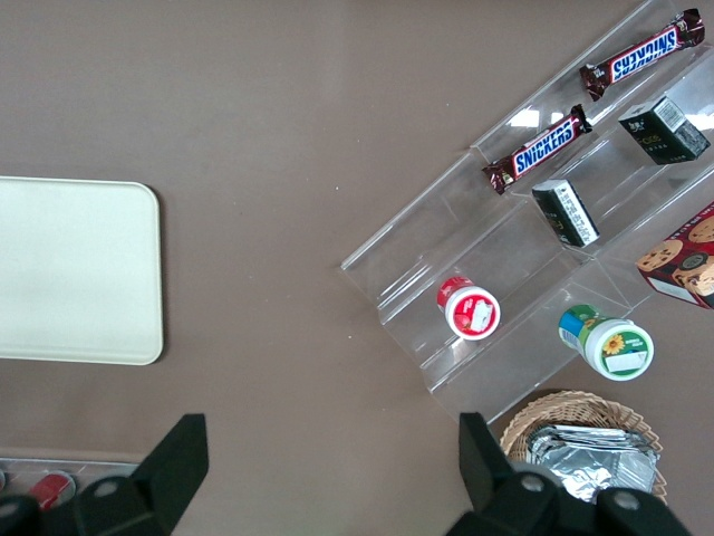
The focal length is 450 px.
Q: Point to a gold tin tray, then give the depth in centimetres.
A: Not in frame.
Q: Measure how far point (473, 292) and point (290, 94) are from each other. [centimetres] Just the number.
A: 35.9
